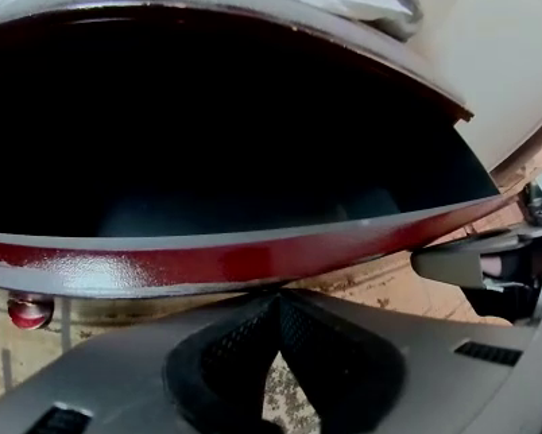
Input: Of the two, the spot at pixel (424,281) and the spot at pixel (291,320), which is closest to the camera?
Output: The spot at pixel (291,320).
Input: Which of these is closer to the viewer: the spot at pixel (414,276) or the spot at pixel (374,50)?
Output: The spot at pixel (374,50).
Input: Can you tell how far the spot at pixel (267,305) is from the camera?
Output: 9.4 centimeters.
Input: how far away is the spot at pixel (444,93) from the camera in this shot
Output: 27.3 centimeters.
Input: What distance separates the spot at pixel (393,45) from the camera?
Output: 27.0 centimeters.
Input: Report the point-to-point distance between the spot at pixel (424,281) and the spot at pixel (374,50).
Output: 75.3 centimeters.
